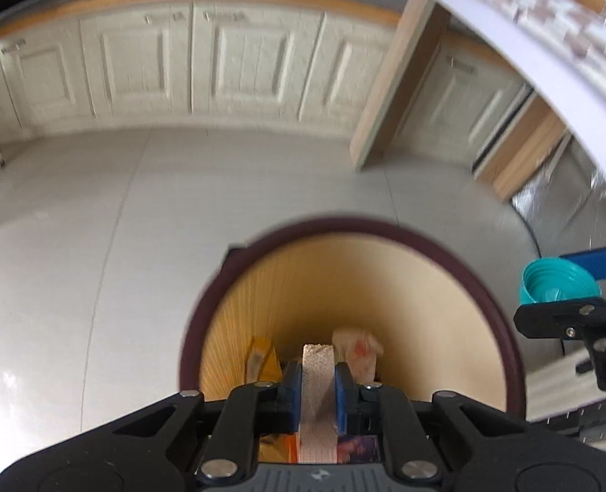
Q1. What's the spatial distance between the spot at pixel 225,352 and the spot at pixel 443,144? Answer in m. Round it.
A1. About 1.16 m.

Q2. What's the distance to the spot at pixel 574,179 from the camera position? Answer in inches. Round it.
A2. About 33 in.

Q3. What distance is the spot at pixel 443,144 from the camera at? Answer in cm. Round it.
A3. About 114 cm.

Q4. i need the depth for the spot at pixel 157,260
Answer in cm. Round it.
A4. About 76 cm.

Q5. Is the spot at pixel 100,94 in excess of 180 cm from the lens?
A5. No.

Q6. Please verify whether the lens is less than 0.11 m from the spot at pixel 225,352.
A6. No.

